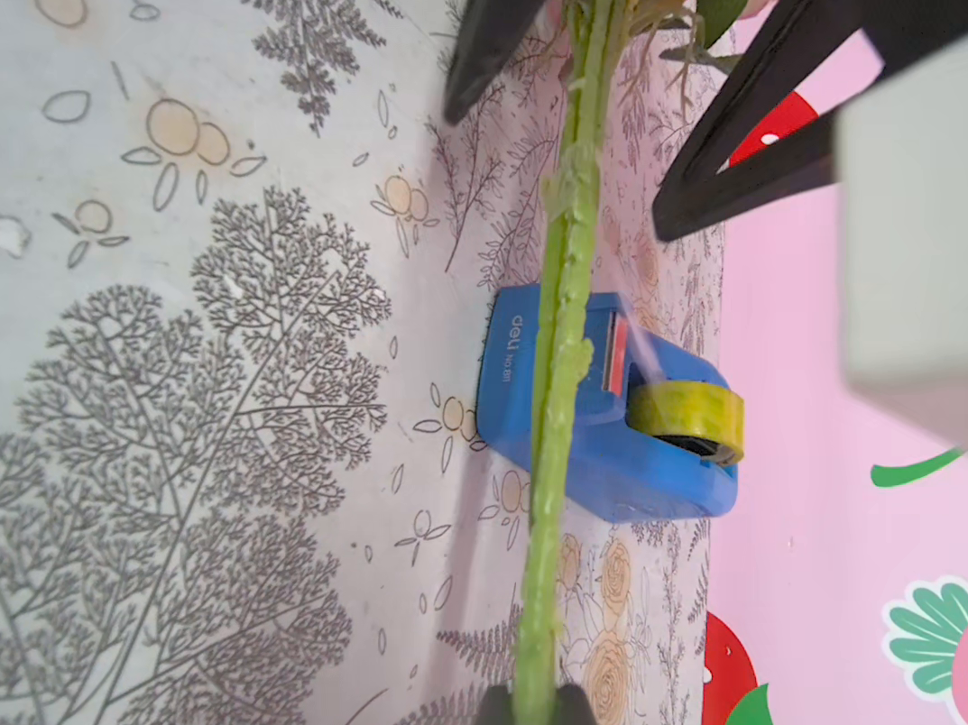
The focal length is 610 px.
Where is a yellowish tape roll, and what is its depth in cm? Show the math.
Pixel: (686, 411)
Endpoints: (677, 445), (704, 383)
Size in the image = sqrt((704 - 677)**2 + (445 - 383)**2) = 68 px
Real size ~ 2.2 cm
Distance = focal length * real size / size in the image = 610 * 2.2 / 68 = 19.7 cm
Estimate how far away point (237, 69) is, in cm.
13.6
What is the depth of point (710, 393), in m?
0.21
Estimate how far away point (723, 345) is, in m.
0.45
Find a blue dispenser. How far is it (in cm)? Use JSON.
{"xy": [638, 479], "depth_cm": 20.7}
